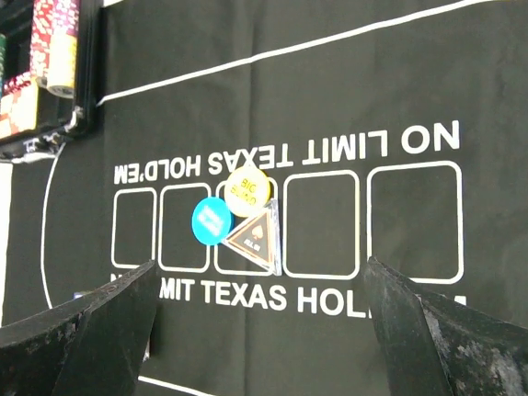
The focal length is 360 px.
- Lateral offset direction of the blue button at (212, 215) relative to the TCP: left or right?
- left
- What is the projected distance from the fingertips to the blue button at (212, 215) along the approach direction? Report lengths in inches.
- 6.5in
